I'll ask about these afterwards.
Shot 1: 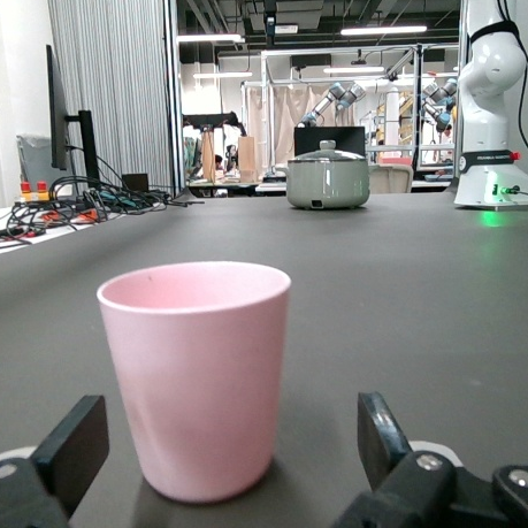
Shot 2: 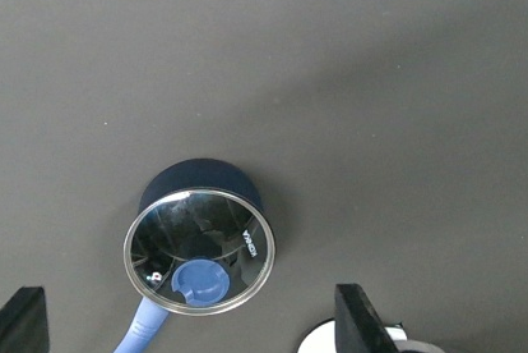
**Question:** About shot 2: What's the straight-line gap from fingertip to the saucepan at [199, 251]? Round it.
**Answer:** Approximately 39 cm.

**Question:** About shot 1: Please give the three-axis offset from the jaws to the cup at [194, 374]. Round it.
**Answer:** Move 1 cm to the left, 2 cm up and 1 cm back.

